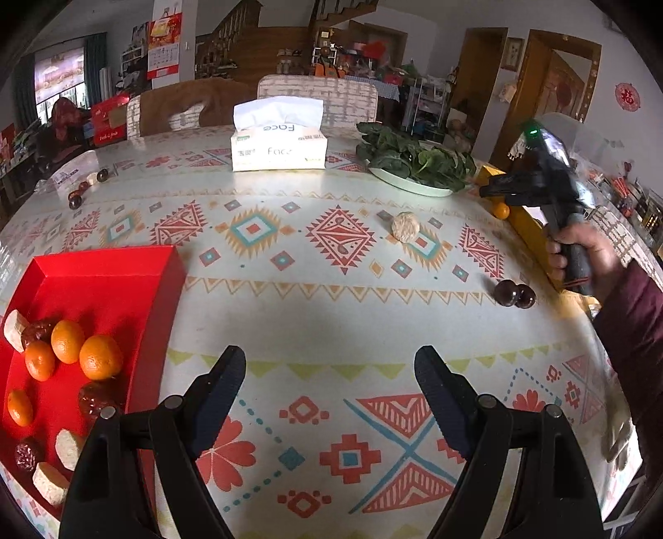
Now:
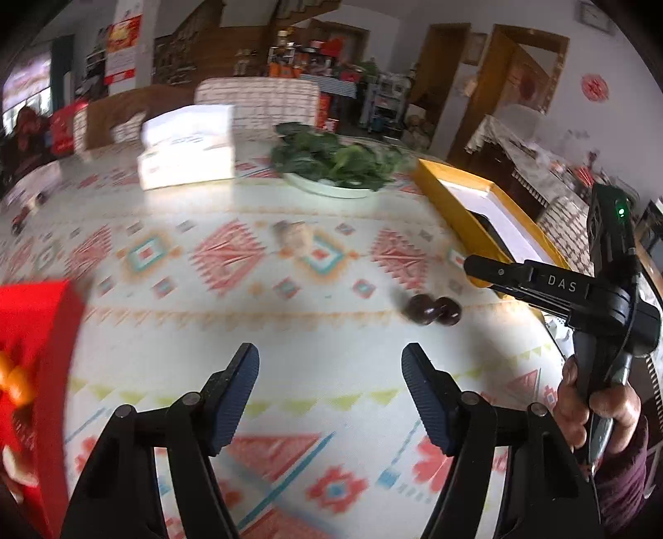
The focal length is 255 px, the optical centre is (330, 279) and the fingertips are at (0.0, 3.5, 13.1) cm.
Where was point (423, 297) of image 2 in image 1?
[507, 282]
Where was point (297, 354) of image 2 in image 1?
[419, 323]
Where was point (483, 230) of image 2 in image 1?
[544, 231]
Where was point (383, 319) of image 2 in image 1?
[478, 299]
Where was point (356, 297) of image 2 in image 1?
[456, 280]
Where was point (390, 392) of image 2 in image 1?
[491, 357]
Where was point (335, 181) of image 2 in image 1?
[420, 180]
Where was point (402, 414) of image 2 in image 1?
[500, 377]
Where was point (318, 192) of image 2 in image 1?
[406, 189]
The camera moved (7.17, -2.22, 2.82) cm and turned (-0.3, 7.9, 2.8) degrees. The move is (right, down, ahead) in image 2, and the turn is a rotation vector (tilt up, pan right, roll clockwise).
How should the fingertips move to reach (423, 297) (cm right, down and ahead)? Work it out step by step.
Same point in image 1: (507, 282)
Lens distortion: too large to triangulate
Depth ≈ 21.0 cm
Right of the camera ≈ 8.0 cm
Down from the camera ≈ 1.6 cm
Offset = (right, down, depth) - fingertips = (8.0, 1.6, 21.0) - (0.0, 3.5, 13.1) = (8.0, -1.9, 7.9) cm
Between the fingers? no
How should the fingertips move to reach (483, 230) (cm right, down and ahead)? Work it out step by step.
Same point in image 1: (544, 231)
Lens distortion: too large to triangulate
Depth ≈ 28.4 cm
Right of the camera ≈ 19.8 cm
Down from the camera ≈ -6.4 cm
Offset = (right, down, depth) - fingertips = (19.8, -6.4, 28.4) - (0.0, 3.5, 13.1) = (19.8, -9.9, 15.3) cm
Between the fingers? no
